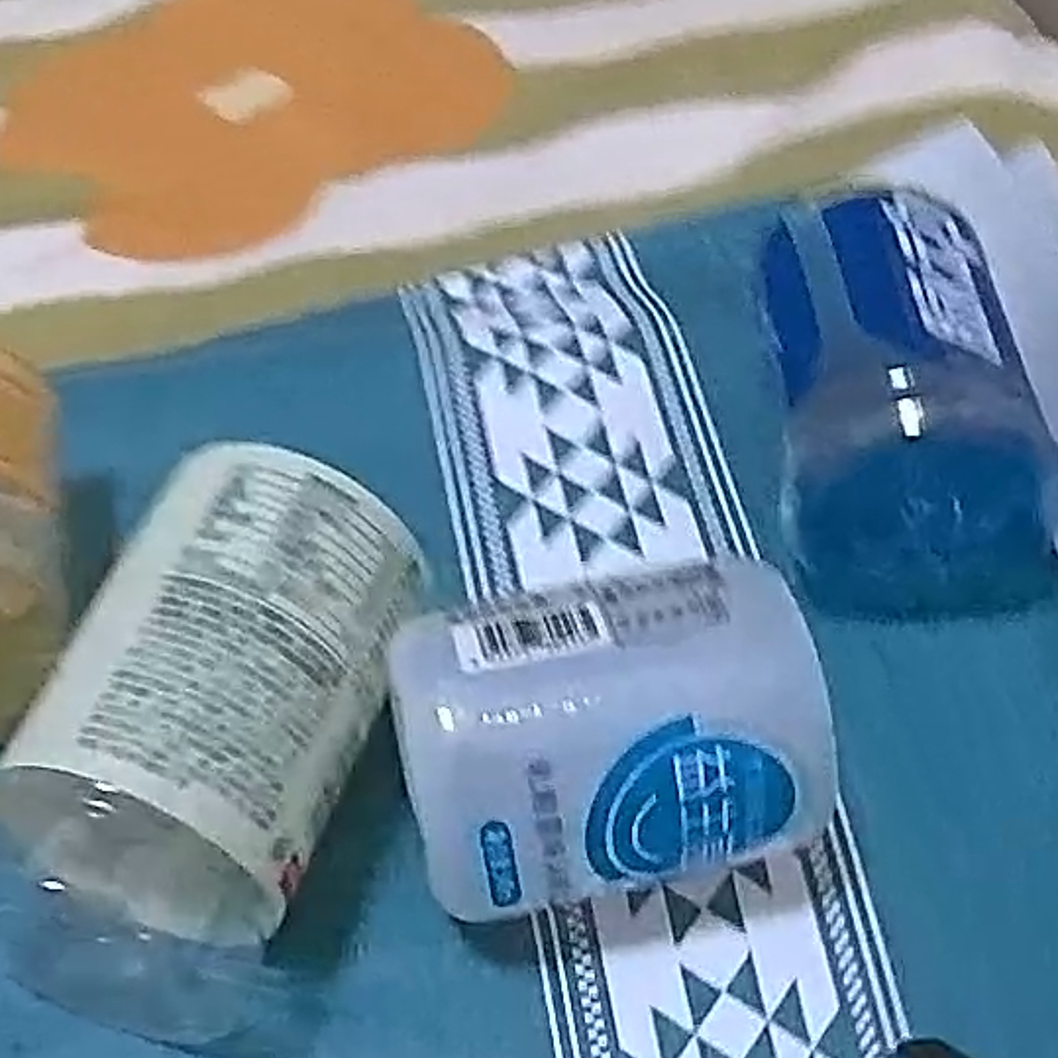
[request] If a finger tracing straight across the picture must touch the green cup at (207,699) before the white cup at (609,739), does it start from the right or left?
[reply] left
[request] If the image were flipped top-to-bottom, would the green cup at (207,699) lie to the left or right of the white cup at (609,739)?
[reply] left
